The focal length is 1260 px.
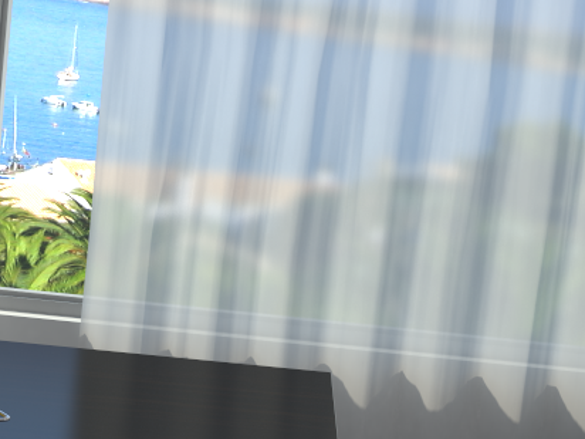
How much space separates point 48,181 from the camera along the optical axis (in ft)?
15.5

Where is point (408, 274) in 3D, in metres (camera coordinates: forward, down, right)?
(4.57, 0.20, 0.42)

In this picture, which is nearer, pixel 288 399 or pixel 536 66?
pixel 288 399

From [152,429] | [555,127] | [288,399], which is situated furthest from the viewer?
[555,127]

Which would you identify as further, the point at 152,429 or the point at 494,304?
the point at 494,304

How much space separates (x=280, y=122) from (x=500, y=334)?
3.64 feet

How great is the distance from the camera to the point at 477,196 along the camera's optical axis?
4.50m

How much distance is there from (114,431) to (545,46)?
3.02 metres

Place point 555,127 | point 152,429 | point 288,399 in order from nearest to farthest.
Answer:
point 152,429 < point 288,399 < point 555,127

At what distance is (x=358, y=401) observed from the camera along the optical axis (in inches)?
179

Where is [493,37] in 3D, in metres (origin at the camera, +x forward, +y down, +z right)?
(4.44, -0.65, 0.71)

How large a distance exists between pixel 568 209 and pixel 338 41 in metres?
1.03

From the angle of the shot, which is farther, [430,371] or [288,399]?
[430,371]

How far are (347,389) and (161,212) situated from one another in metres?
0.92

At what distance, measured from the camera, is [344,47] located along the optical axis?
176 inches

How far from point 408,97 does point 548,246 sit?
744mm

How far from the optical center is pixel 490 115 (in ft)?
14.7

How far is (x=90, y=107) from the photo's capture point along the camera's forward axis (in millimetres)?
4712

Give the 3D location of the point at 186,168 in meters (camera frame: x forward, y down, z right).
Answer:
(4.55, -0.18, -0.37)

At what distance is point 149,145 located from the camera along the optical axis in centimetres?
449

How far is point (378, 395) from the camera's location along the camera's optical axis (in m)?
4.57

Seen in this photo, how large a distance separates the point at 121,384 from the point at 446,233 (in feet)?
8.29

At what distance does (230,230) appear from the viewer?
4.51m
